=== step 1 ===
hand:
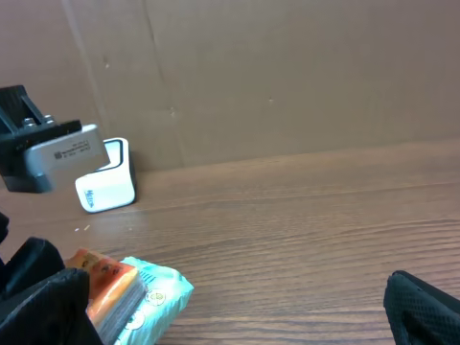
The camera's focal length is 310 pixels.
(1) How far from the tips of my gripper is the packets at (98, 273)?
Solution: 0.128 metres
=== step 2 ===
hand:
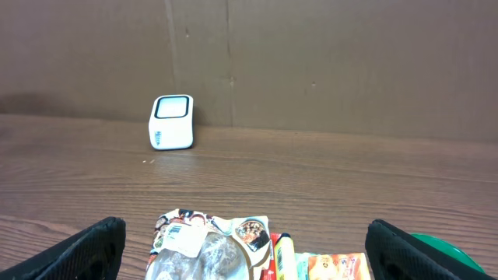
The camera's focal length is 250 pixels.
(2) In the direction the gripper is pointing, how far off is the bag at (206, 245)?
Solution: 0.131 metres
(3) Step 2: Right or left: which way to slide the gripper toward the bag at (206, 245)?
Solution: left
